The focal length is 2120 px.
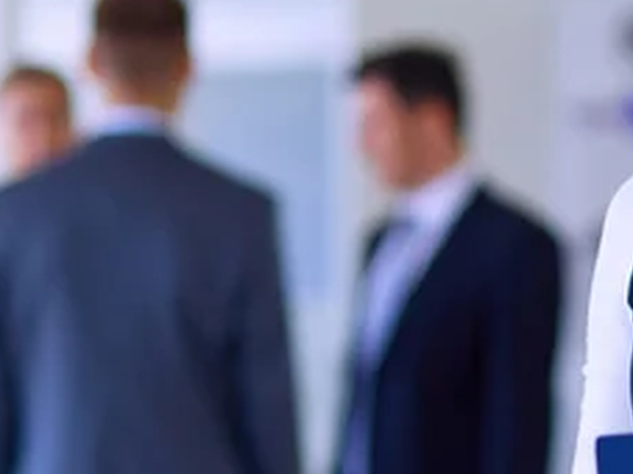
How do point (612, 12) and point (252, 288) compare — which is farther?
point (612, 12)

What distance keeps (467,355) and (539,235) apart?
10.5 inches

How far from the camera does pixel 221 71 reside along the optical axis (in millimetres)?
14491

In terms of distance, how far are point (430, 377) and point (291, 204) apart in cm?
917

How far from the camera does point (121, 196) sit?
3718 millimetres

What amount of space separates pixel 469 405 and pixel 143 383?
69 centimetres

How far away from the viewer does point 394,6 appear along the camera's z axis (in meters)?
7.12

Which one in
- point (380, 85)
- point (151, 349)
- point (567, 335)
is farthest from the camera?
point (567, 335)

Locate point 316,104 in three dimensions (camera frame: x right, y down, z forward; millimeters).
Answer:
(2, -885, 14208)

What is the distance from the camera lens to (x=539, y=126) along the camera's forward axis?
710cm

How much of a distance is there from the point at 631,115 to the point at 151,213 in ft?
11.0

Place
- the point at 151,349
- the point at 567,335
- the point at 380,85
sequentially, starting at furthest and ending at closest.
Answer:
the point at 567,335 → the point at 380,85 → the point at 151,349

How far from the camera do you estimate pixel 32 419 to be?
12.4ft

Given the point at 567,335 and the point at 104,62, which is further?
the point at 567,335

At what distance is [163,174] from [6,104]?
1.15m

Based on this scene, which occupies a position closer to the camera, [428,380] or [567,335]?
[428,380]

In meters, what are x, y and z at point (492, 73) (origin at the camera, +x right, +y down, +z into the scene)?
(0.59, -0.55, 7.11)

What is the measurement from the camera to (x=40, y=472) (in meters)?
3.75

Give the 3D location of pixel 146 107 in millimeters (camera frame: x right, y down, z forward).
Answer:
(-304, -232, 3824)

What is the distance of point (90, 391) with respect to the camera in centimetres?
371

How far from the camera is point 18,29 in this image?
6.54m

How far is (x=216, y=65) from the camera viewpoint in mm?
14581

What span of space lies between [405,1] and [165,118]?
337 cm
